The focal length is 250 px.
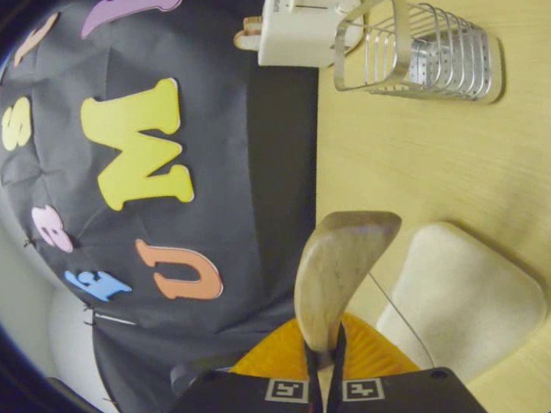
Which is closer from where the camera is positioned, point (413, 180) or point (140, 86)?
point (413, 180)

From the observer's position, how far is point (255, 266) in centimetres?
83.0

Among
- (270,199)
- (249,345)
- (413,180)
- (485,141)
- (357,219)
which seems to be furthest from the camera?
(249,345)

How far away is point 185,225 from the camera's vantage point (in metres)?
0.720

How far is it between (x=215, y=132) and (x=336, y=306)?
1.863 feet

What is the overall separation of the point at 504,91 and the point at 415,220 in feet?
0.755

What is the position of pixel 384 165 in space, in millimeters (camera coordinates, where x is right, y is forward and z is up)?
(177, 370, 77)

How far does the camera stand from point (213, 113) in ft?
1.777

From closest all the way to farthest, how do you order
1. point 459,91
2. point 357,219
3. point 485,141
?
point 357,219
point 459,91
point 485,141

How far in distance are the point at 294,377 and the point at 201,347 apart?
3.905 feet

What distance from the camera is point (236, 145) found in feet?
1.954

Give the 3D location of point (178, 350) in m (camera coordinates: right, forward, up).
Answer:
(-0.527, 0.959, -0.793)

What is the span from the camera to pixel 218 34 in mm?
424

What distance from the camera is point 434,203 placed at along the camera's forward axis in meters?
0.260

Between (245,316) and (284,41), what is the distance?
1.084 m

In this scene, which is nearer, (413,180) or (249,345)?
(413,180)

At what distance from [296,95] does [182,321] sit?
113.3 centimetres

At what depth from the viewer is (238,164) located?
623mm

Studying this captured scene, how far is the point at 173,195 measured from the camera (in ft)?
2.167

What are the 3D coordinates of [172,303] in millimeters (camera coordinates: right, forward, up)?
(-474, 945, -475)

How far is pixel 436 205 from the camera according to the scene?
0.841ft

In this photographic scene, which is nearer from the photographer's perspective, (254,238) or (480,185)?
(480,185)

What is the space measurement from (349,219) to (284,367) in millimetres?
75
